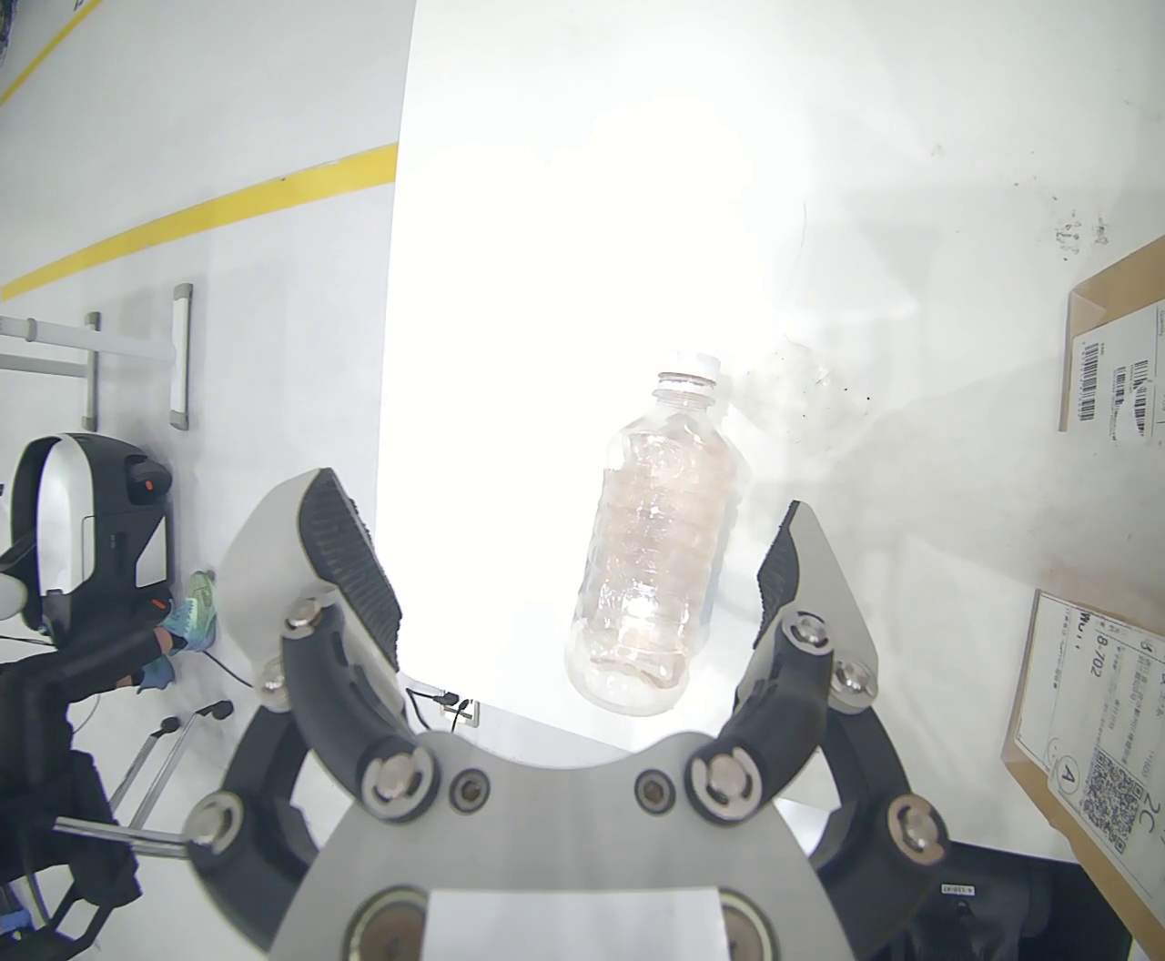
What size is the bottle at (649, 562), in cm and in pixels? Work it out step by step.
True span ~ 18.1 cm
Edge pixels: (619, 711), (693, 355)
Span in pixels = sqrt((693 - 619)**2 + (711 - 355)**2) = 364 px
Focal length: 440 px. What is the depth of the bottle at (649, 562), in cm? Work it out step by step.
Distance = focal length * true span / span in pixels = 440 * 18.1 / 364 = 21.9 cm
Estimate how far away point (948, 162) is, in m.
0.199
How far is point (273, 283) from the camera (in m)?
1.221
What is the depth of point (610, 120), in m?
0.259
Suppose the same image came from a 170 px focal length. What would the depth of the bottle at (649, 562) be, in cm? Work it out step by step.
Distance = focal length * true span / span in pixels = 170 * 18.1 / 364 = 8.5 cm
